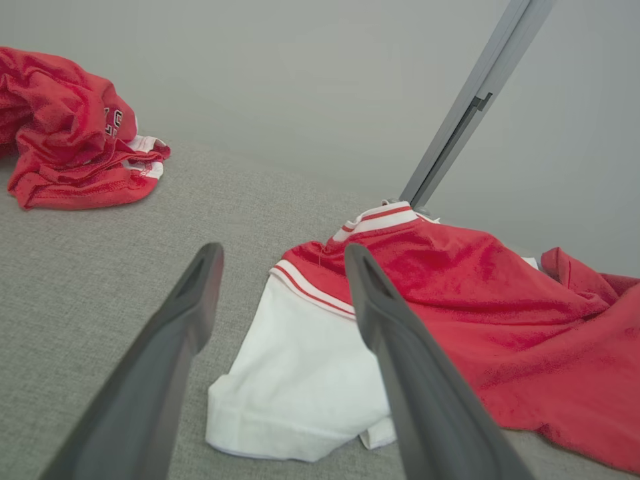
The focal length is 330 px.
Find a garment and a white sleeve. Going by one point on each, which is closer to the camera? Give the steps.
Garment: at (18, 101), depth ≈ 23.5 cm
White sleeve: at (297, 399), depth ≈ 16.8 cm
Depths: 16.8 < 23.5
Closer to the camera: white sleeve
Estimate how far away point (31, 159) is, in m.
0.244
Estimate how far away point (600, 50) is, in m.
0.528
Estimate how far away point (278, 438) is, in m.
0.159
